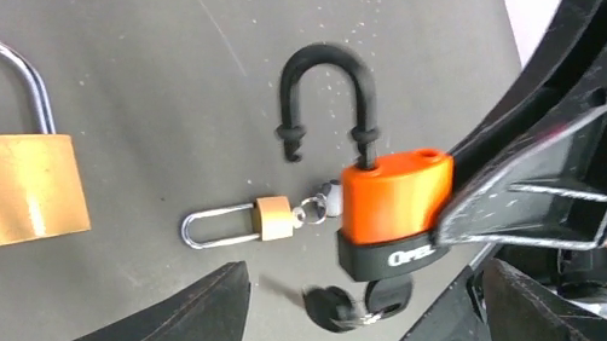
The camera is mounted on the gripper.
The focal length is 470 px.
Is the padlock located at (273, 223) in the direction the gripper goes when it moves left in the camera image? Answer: Yes
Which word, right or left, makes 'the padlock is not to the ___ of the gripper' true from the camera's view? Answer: Right
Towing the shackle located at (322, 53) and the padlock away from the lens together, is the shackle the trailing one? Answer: Yes
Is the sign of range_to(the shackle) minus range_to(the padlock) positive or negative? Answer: Negative
